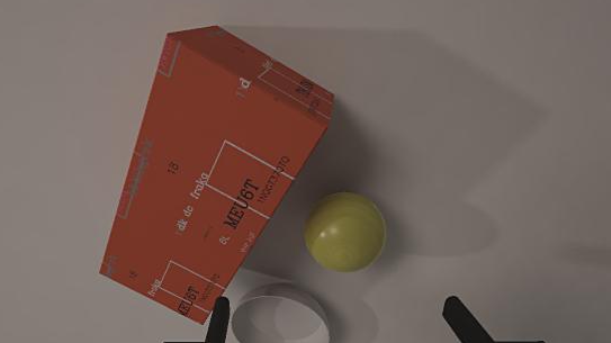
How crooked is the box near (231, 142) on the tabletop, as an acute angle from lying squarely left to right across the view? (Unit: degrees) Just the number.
60

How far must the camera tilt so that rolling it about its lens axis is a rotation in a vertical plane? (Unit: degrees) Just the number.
64

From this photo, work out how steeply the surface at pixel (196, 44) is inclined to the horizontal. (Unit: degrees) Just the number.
89

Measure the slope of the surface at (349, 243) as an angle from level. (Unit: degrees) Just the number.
21

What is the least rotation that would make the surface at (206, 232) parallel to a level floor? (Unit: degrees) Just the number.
0

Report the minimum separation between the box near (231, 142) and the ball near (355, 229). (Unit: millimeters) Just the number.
20

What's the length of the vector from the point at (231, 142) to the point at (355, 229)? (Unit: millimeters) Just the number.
72

